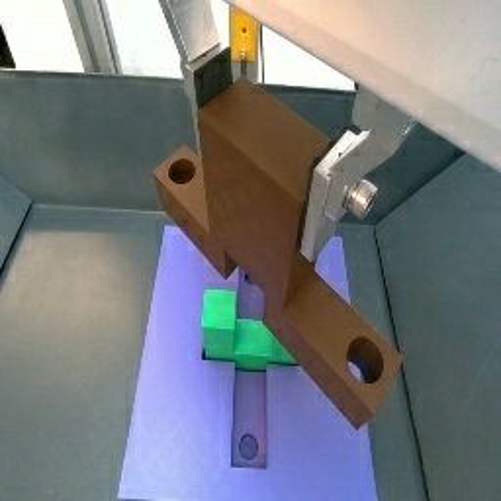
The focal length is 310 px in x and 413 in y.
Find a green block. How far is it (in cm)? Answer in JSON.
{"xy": [220, 306], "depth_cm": 28.6}
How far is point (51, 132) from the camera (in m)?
0.40
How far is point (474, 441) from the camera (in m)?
0.30
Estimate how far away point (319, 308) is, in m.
0.17
